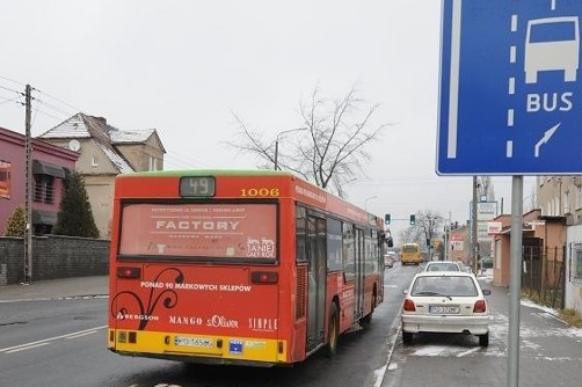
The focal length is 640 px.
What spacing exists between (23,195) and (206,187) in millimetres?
32137

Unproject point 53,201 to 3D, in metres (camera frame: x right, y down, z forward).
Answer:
(-15.26, 0.48, 40.22)

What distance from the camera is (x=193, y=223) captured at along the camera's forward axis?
8593 millimetres

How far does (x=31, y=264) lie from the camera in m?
29.1

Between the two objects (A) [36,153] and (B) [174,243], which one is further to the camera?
(A) [36,153]

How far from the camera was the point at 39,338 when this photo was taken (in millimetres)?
12515

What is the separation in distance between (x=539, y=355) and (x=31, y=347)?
9.31 meters

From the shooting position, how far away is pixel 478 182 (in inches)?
1788

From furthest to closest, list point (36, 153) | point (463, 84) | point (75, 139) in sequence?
1. point (75, 139)
2. point (36, 153)
3. point (463, 84)

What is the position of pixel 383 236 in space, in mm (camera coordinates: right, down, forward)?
(2633, 1271, 18567)

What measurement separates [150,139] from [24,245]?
3108cm

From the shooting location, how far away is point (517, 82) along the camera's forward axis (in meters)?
3.97

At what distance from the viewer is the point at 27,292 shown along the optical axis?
25.6 m

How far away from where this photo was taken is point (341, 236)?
1176cm

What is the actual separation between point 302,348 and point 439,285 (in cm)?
571

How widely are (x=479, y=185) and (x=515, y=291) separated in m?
44.7

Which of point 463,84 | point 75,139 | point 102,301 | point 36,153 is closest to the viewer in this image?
point 463,84

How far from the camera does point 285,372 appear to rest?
986 cm

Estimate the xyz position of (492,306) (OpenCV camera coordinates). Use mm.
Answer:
(7280, 4135, 23532)

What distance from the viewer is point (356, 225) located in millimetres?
13604

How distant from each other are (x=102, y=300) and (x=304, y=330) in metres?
17.6

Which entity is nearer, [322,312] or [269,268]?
[269,268]

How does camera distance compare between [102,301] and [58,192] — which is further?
[58,192]
